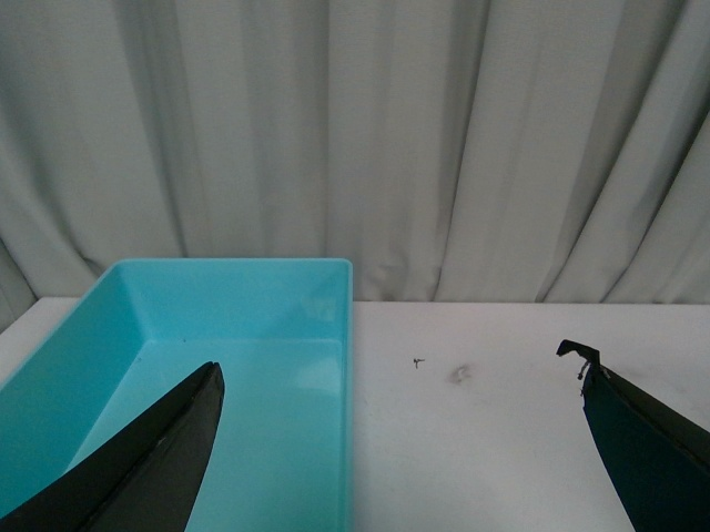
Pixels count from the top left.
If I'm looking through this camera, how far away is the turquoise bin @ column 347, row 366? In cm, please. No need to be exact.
33 centimetres
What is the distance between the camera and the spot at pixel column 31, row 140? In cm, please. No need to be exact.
44 centimetres
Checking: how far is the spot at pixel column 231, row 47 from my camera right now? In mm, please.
384 millimetres
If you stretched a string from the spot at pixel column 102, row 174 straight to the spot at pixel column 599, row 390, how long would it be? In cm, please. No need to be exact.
49 centimetres
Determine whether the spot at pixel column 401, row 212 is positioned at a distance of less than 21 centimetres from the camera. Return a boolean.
False
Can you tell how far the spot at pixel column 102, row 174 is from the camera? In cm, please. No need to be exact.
45 centimetres
